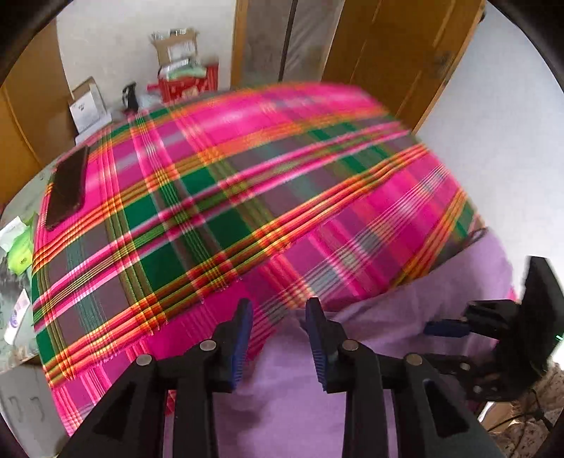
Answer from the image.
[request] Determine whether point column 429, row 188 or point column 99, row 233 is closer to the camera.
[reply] Point column 99, row 233 is closer.
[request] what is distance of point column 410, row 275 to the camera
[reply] About 21.6 centimetres from the camera.
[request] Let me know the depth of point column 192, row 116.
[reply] I'd say 28.6 centimetres.
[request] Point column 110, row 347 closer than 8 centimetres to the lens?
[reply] No
